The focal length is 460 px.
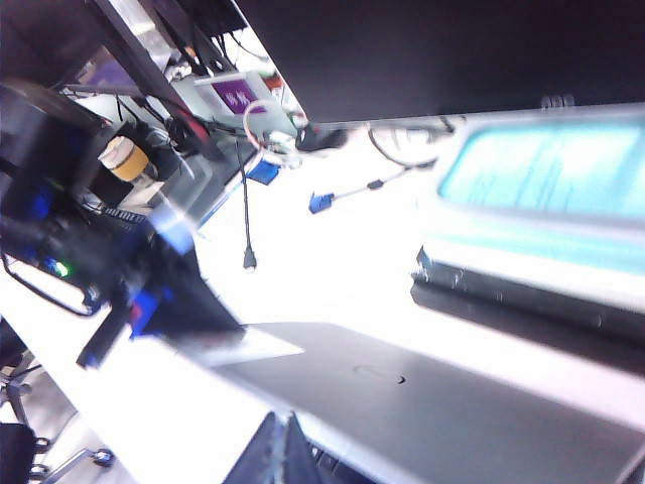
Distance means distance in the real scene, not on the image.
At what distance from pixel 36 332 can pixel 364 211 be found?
0.73 m

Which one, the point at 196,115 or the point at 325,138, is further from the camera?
the point at 196,115

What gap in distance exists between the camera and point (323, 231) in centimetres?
68.4

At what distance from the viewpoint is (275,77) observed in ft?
2.79

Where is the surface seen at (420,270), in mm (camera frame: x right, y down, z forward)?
(98, 32, 485)

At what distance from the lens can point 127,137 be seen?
1.17m

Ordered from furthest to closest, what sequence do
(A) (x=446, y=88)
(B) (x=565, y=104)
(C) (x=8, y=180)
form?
(A) (x=446, y=88), (B) (x=565, y=104), (C) (x=8, y=180)

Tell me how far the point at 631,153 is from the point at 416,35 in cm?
20.7

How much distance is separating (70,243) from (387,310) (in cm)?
33.5

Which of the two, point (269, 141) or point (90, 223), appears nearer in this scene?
point (90, 223)

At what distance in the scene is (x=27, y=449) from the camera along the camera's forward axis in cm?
128.1

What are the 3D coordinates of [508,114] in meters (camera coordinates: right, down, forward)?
(0.142, -0.100, 0.364)

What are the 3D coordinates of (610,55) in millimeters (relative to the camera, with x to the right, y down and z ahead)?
(179, -117, 292)

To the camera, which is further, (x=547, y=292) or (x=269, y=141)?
(x=269, y=141)

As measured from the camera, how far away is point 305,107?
1.617 feet

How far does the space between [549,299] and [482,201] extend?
10.6cm

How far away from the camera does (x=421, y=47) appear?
1.176 feet

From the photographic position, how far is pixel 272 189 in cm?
84.1

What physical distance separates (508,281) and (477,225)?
0.06 m

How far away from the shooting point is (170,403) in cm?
60.4

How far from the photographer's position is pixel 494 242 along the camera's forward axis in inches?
16.07

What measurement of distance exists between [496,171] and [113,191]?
1017mm

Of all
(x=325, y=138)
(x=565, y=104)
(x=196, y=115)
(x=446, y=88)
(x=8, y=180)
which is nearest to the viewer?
(x=8, y=180)
